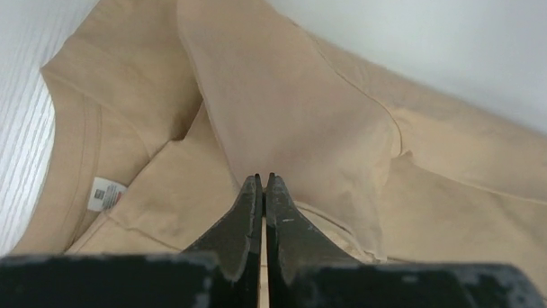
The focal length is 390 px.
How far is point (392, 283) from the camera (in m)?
0.03
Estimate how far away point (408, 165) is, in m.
0.37
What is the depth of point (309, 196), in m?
0.20
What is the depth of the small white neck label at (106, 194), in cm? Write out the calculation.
Physical span: about 2.3 cm
Opposite edges: (102, 210), (111, 180)
Span in the image = sqrt((111 - 102)^2 + (210 - 180)^2) = 31 px
Distance from the camera = focal length * physical span / span in the image = 390 * 2.3 / 31 = 28.9 cm
